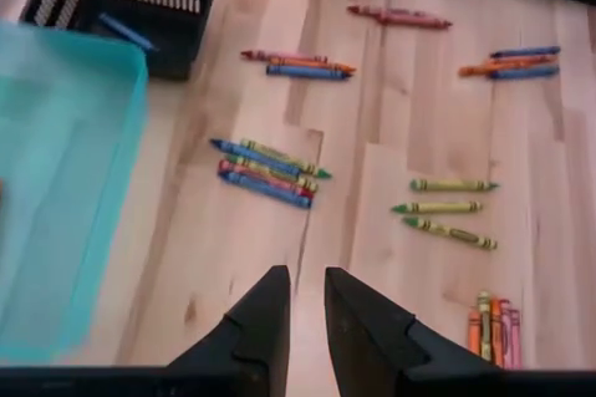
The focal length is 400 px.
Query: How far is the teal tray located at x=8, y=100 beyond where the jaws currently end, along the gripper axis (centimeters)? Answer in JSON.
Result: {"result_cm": 29.0}
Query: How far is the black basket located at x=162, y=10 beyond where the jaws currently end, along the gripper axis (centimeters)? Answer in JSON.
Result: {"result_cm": 37.6}
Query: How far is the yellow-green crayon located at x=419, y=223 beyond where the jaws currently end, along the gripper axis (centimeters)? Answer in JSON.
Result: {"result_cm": 25.7}
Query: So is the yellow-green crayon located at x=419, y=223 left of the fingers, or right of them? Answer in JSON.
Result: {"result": "right"}
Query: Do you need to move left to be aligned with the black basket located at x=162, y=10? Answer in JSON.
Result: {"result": true}
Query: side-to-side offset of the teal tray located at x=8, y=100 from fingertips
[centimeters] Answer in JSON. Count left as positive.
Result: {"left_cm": 25.9}
